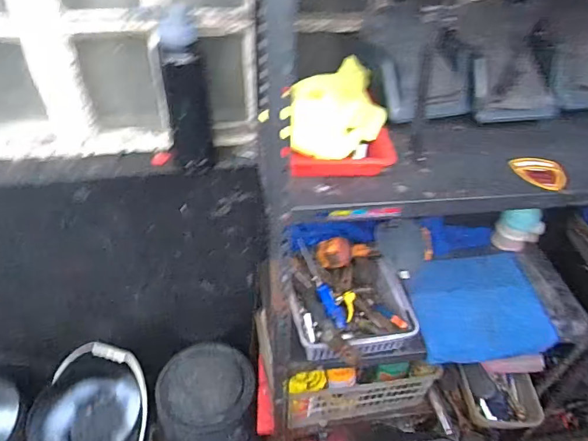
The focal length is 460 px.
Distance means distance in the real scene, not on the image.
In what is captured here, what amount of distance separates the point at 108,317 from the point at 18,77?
0.63 meters

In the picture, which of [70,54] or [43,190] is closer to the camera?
[70,54]

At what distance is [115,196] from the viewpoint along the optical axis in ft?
2.99

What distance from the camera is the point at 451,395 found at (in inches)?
45.59

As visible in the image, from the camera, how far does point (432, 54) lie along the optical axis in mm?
786

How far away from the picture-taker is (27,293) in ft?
3.62

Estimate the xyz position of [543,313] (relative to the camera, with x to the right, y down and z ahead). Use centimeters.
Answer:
(54.2, 20.4, 99.8)

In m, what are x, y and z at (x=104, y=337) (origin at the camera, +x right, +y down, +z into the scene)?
(-0.514, 0.317, 1.211)

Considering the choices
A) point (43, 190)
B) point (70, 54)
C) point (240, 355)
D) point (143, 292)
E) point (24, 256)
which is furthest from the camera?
point (240, 355)

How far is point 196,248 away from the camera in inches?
41.22

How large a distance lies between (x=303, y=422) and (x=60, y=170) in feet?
2.61

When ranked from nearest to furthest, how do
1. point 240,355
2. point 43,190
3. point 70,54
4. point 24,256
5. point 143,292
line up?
point 70,54
point 43,190
point 24,256
point 143,292
point 240,355

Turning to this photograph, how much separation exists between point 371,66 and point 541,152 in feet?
1.62

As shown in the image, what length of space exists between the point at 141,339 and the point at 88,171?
52.8 centimetres

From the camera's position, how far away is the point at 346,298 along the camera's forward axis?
0.91m

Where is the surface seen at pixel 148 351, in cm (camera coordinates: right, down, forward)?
(-39.4, 35.6, 121.7)

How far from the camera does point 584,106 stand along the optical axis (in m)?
0.87

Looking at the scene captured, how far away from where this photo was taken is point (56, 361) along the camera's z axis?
123.3cm

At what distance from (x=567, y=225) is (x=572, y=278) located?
12.1 centimetres

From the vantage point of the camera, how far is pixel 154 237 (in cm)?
101.6

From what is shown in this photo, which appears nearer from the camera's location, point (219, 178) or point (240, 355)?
point (219, 178)

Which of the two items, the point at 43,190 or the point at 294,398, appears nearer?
the point at 43,190

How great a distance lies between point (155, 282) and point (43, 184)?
359 mm
